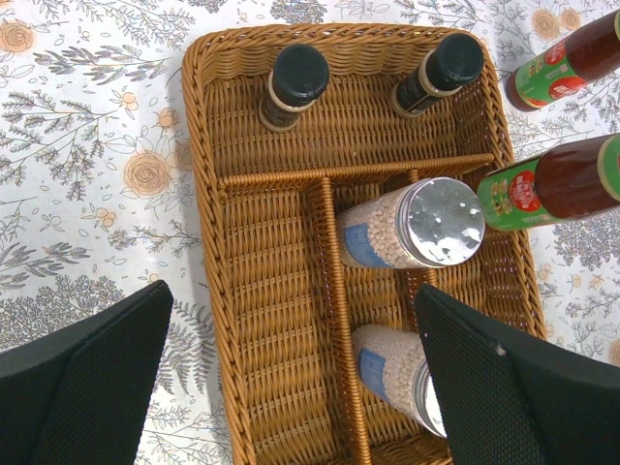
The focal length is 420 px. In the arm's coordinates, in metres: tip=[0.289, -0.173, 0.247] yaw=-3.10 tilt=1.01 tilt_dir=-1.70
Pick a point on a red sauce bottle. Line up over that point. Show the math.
Red sauce bottle: at (566, 178)
Going straight down, the gripper lands at: (231, 286)
Error right in the picture ~ 0.192 m
Error up in the picture ~ 0.068 m
Picture right, in the arm's axes = (cos(yaw), sin(yaw)) = (cos(-3.10), sin(-3.10)) = (-0.999, -0.042)
Picture up, in the arm's axes = (-sin(yaw), cos(yaw)) = (0.042, -0.999)
Move = error right * picture right + error up * picture up = 0.192 * (-0.999, -0.042) + 0.068 * (0.042, -0.999) = (-0.189, -0.076) m
Target = tip + move = (0.289, -0.173) + (-0.189, -0.076) = (0.100, -0.249) m
Length of the move = sqrt((-0.189)**2 + (-0.076)**2) = 0.204 m
Lined up before the move (within 0.02 m)? 0.204 >= 0.02, so no
